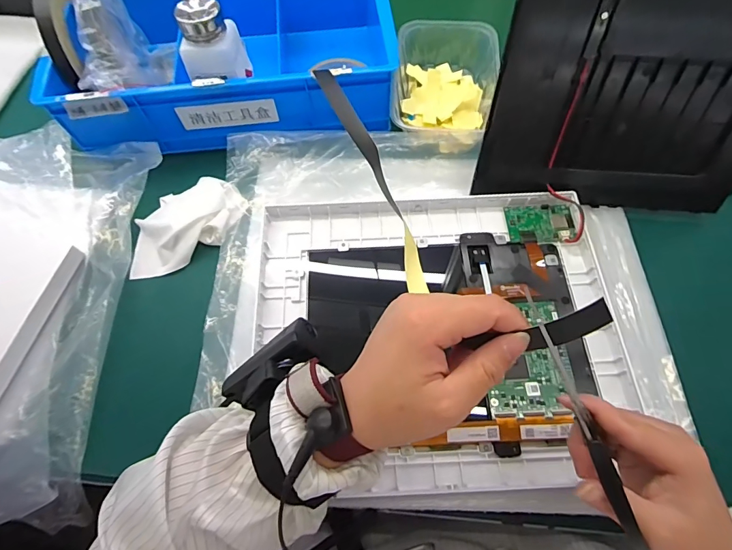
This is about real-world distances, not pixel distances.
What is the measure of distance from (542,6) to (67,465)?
50.5cm

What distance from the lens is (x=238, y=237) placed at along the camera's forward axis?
1.338 ft

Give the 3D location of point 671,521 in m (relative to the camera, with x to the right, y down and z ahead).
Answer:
(0.160, 0.129, 0.215)

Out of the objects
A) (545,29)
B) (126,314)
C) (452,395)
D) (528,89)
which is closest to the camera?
(452,395)

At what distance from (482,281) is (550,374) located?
94 millimetres

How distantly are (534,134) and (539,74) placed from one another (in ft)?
0.169

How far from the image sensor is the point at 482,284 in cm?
36.7

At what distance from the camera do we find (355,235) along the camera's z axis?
40.0cm

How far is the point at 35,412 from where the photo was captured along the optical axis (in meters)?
0.334

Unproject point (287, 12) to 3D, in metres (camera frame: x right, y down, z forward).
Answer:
(-0.097, -0.326, 0.512)

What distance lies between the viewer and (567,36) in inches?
12.28

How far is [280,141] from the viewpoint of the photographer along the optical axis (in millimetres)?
419

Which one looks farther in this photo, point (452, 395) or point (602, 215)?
point (602, 215)

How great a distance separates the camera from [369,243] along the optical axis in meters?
0.396

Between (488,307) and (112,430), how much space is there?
35.0 centimetres

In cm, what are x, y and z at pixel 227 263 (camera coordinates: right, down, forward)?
(-13.2, -1.1, 39.2)

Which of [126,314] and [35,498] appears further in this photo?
[126,314]

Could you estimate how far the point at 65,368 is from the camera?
1.146ft

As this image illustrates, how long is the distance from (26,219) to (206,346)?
243mm

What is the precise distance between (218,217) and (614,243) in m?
0.386

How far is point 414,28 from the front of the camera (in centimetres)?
47.3

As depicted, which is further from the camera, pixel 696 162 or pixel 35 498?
pixel 696 162

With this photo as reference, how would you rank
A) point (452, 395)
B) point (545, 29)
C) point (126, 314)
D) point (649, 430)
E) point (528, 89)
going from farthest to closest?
point (126, 314), point (528, 89), point (545, 29), point (649, 430), point (452, 395)
